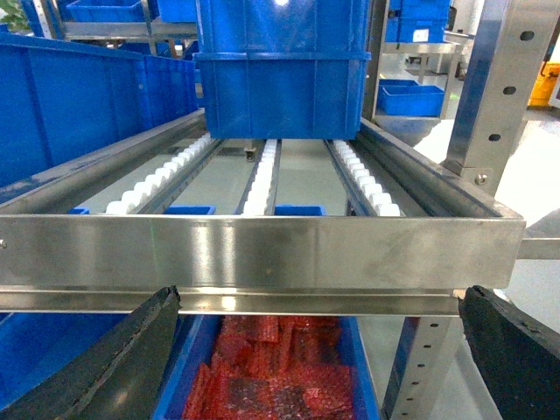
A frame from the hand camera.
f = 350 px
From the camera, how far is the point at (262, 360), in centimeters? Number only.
74.5
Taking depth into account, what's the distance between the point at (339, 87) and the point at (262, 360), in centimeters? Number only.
58.1
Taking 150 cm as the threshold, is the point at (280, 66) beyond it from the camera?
No.
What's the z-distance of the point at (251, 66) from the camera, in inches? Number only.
26.7
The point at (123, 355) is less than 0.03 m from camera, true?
No.
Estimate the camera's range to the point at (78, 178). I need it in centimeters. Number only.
40.5
